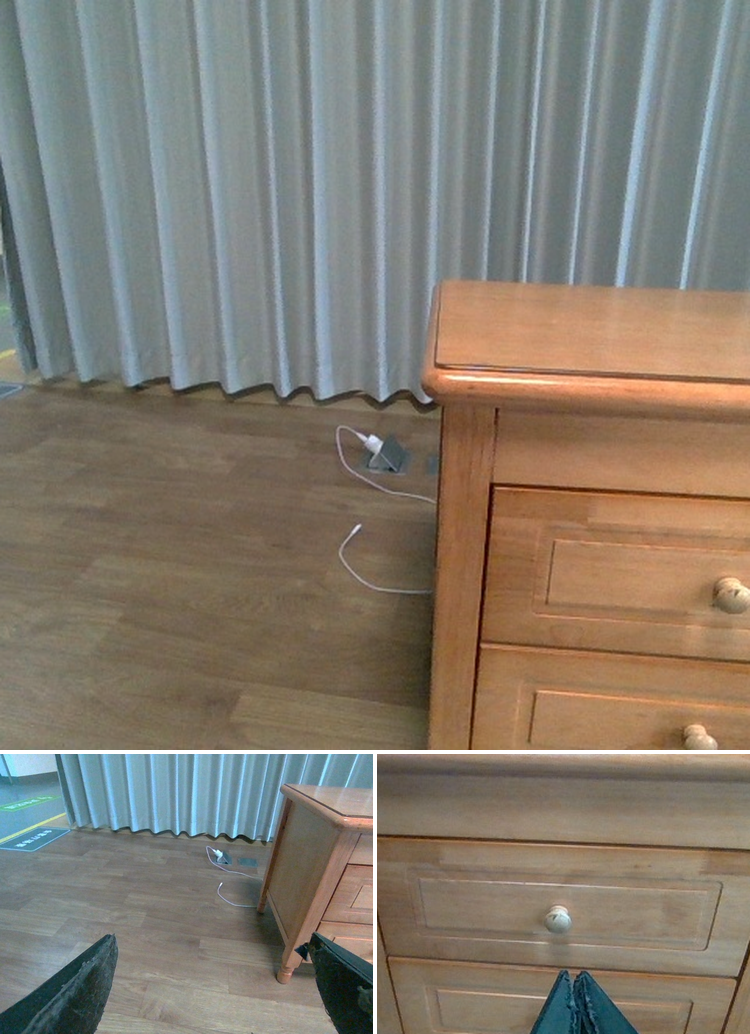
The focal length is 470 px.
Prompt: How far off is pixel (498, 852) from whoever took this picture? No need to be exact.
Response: 0.42 m

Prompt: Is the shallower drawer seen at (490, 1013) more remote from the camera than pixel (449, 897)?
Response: yes

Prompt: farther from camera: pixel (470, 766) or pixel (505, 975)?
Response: pixel (505, 975)

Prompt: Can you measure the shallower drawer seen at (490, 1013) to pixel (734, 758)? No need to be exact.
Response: 0.37 m

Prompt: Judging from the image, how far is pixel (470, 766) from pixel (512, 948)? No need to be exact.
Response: 0.20 m

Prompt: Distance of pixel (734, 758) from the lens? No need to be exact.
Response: 0.35 m

